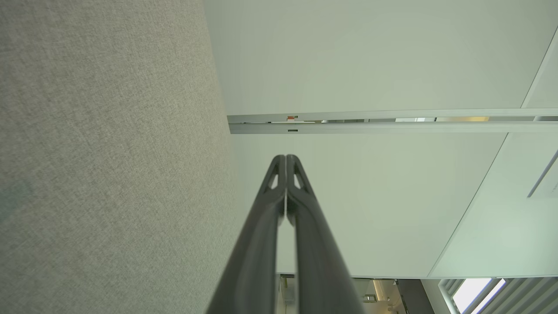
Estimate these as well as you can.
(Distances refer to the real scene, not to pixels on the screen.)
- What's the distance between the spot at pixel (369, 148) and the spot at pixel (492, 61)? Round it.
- 42 cm
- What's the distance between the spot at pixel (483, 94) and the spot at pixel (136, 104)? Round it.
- 88 cm
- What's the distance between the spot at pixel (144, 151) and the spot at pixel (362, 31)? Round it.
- 61 cm
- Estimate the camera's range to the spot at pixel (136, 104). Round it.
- 19 cm
